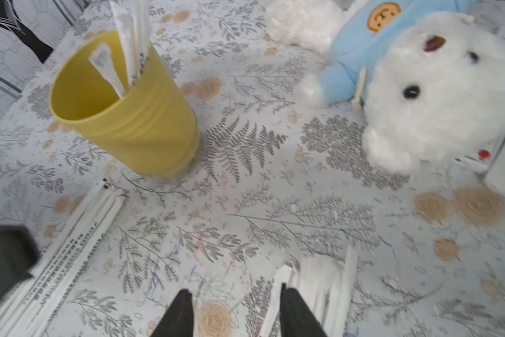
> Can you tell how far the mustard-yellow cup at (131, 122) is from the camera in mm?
234
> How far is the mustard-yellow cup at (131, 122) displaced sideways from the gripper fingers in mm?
left 101
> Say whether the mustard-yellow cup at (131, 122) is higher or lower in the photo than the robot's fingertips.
higher
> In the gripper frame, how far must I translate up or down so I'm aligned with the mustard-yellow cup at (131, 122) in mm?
up 13
